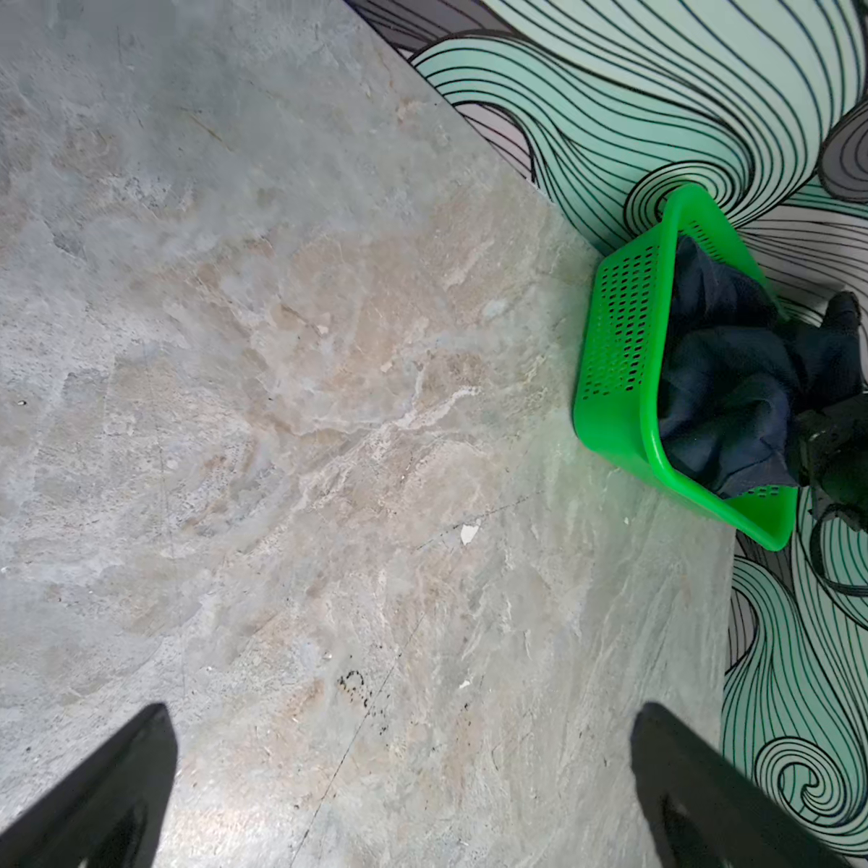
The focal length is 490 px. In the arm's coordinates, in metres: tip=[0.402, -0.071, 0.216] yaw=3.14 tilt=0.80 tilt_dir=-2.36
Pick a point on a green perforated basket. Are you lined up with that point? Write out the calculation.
Green perforated basket: at (627, 320)
Going straight down, the gripper lands at: (165, 571)
Gap right in the image ≈ 0.352 m
Gap up in the image ≈ 0.176 m
Image right, in the arm's axes = (cos(yaw), sin(yaw)) = (cos(3.14), sin(3.14)) = (-1.000, 0.002)
Image up, in the arm's axes = (-sin(yaw), cos(yaw)) = (-0.002, -1.000)
Move = gap right × image right + gap up × image up = 0.352 × (-1.000, 0.002) + 0.176 × (-0.002, -1.000) = (-0.352, -0.175) m
Goal = tip + move = (0.402, -0.071) + (-0.352, -0.175) = (0.050, -0.246) m
Length of the move = √((-0.352)² + (-0.175)²) = 0.393 m
Lined up (within 0.02 m)? 0.393 ≥ 0.02, so no
